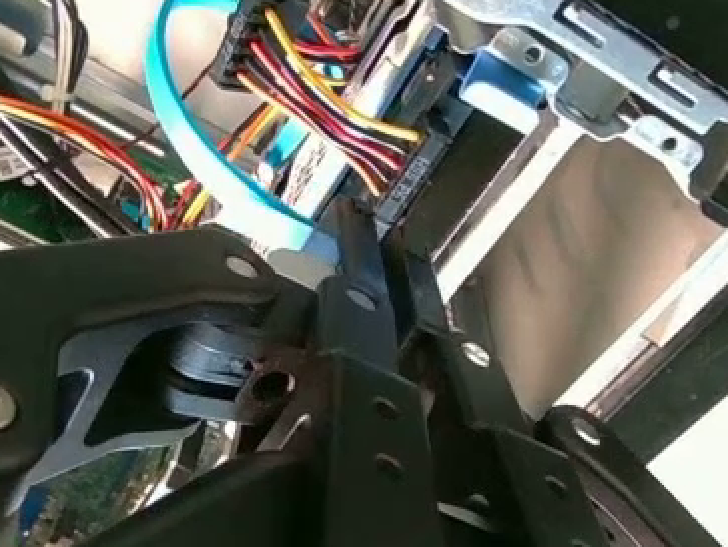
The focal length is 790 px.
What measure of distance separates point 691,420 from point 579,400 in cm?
2.5

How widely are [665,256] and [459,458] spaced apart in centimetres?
13.8

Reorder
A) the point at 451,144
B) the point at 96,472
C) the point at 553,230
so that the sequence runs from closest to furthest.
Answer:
1. the point at 451,144
2. the point at 553,230
3. the point at 96,472

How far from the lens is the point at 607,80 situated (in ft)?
0.538

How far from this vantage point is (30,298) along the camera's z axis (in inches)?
3.39

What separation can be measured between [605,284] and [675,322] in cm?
7.0

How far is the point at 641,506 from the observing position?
108mm

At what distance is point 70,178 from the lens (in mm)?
266

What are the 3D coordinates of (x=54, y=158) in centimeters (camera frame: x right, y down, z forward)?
(-10.5, -3.9, 26.2)

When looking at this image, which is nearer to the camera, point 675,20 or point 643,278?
point 675,20

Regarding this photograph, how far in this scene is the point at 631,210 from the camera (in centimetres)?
25.3

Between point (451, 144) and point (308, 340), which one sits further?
point (451, 144)

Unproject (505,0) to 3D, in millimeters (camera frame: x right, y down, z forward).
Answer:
(25, -49, 145)

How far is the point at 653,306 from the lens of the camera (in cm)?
18.2

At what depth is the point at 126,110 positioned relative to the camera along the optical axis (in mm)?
332

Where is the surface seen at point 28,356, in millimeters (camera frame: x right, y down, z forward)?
(-34, 8, 79)

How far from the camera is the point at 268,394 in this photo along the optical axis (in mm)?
110

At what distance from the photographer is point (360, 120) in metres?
0.170

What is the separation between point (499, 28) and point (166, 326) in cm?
9.7

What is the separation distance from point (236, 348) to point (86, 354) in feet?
0.086

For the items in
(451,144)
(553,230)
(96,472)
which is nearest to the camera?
(451,144)

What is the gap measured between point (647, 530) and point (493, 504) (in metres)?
0.025

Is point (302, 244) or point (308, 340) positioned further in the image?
point (302, 244)
